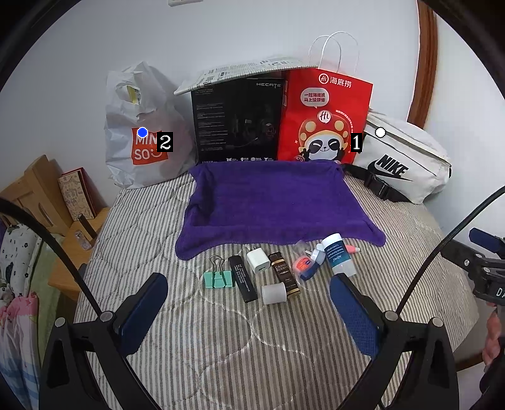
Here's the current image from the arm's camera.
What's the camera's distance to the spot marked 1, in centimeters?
40.4 cm
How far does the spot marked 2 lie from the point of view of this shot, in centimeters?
33.8 cm
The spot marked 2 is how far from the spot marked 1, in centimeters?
59.3 cm
